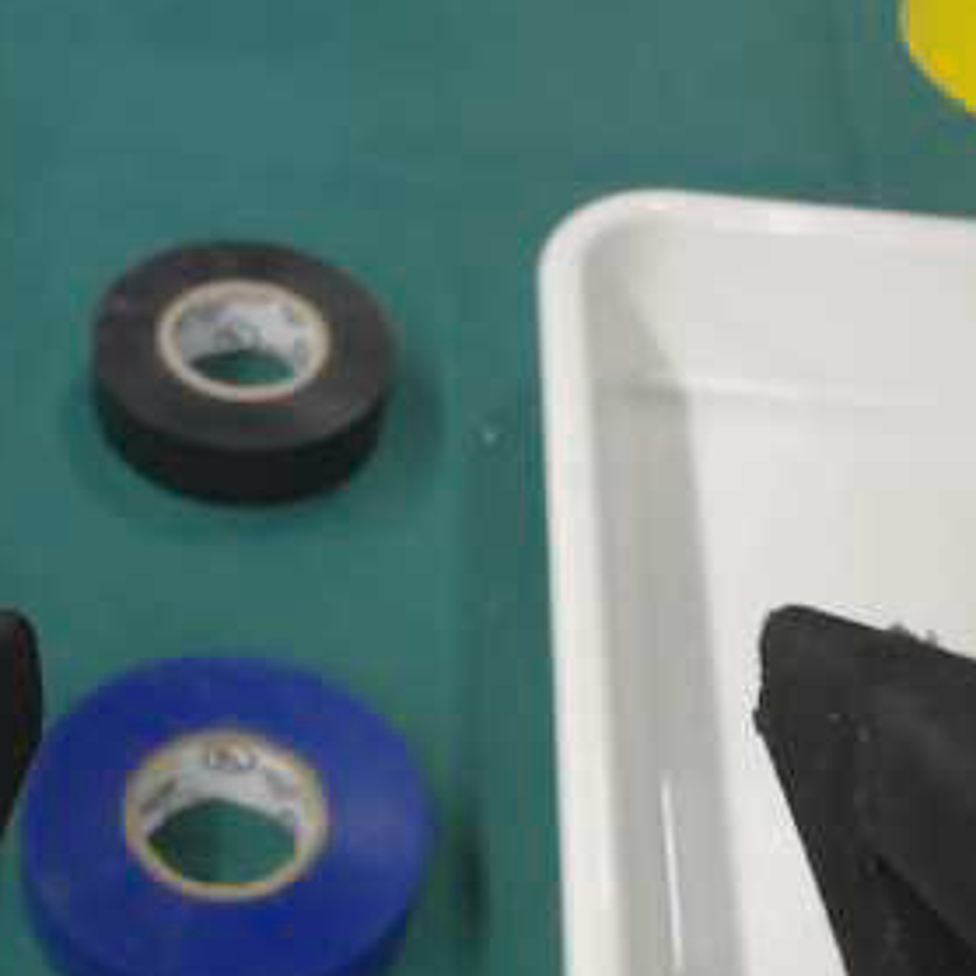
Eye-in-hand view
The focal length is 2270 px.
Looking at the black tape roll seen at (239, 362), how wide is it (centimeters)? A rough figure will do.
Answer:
6
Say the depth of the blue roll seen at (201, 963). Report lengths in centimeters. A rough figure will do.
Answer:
39
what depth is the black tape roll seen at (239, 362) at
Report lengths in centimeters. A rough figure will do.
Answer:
51
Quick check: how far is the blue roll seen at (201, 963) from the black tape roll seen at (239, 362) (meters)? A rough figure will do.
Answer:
0.17
